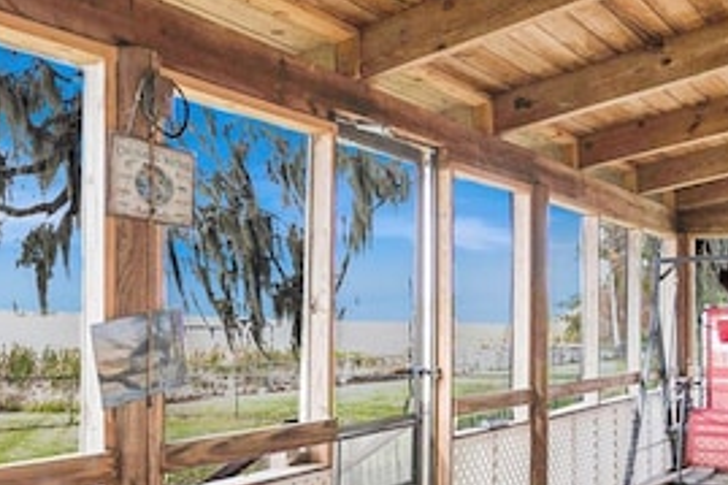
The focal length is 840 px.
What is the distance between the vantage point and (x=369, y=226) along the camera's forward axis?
166 inches

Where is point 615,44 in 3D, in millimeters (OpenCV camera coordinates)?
(1244, -977, 4552)

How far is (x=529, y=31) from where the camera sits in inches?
166

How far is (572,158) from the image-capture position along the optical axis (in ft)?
20.4

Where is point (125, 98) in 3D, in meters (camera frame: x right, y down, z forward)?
(-0.77, -0.46, 2.70)

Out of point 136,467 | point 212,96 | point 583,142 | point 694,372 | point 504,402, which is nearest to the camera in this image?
point 136,467

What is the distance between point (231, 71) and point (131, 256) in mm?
872

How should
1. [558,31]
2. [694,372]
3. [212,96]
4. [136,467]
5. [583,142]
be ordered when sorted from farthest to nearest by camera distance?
[694,372]
[583,142]
[558,31]
[212,96]
[136,467]

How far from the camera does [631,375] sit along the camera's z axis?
7.17 metres

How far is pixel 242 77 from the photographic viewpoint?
321 centimetres

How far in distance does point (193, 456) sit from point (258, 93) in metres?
1.40

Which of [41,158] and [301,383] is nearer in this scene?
[41,158]

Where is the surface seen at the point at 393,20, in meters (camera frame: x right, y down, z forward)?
(0.11, -0.96, 3.85)

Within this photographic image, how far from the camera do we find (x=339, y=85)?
148 inches

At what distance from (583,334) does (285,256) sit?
11.5ft

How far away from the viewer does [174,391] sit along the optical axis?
2.79 m

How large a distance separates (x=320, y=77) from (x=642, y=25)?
1705mm

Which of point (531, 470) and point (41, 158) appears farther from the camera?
point (531, 470)

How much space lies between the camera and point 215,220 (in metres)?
3.44

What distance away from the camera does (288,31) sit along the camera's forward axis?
3812 millimetres

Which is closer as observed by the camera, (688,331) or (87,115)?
(87,115)

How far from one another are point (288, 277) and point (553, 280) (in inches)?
107

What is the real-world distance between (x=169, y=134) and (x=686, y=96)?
3932mm
